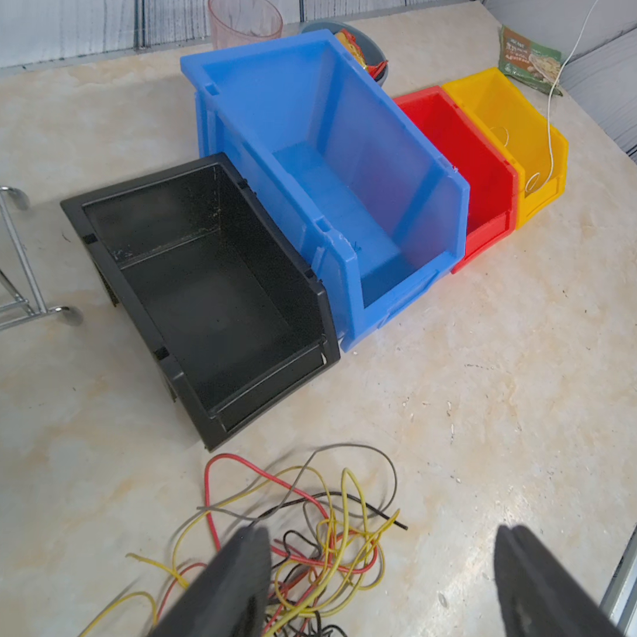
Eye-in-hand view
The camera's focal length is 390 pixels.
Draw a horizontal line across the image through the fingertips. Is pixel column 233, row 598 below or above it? Below
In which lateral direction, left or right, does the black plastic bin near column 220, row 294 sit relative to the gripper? Left
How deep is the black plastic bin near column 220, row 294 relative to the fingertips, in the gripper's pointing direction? 24.8cm
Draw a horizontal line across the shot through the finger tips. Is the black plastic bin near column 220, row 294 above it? Yes
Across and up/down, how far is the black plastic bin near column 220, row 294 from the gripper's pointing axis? 13.1cm left, 5.2cm down
